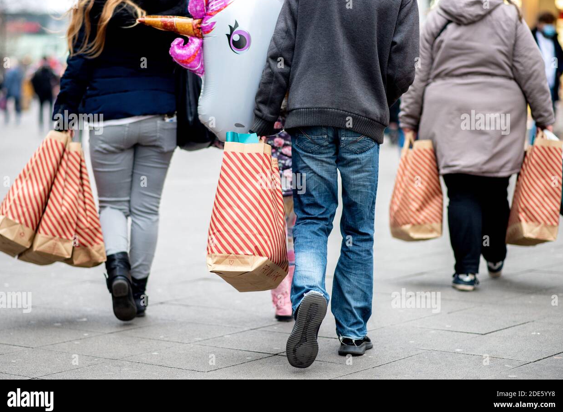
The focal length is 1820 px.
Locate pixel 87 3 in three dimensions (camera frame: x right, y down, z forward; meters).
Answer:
(-1.04, -1.09, 9.78)

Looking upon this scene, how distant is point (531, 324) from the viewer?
9.54 metres

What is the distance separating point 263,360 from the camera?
834cm

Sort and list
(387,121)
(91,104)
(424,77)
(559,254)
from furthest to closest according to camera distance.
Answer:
(559,254), (424,77), (91,104), (387,121)

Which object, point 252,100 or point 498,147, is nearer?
point 252,100

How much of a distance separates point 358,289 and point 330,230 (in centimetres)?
30

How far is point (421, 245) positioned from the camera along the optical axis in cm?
1544

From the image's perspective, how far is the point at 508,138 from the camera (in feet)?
38.0

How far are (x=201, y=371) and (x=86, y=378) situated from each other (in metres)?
0.53

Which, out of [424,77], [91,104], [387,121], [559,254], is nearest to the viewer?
[387,121]

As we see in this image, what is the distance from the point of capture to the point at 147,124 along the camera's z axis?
32.5 feet

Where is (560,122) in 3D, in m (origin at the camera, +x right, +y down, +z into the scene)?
(5.99, -1.80, 39.00)

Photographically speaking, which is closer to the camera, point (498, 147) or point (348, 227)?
point (348, 227)

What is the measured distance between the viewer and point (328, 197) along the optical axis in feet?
27.0

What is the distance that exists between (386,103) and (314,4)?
616mm

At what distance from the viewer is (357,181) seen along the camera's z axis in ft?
27.0

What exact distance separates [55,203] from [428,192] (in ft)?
9.85

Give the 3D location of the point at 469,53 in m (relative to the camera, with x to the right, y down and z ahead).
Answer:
(1.19, -0.97, 11.58)

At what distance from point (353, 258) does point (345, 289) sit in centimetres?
15

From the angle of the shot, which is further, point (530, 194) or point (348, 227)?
point (530, 194)

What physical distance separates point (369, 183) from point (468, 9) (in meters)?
3.48

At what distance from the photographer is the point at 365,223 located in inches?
330

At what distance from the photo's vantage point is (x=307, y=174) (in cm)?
816
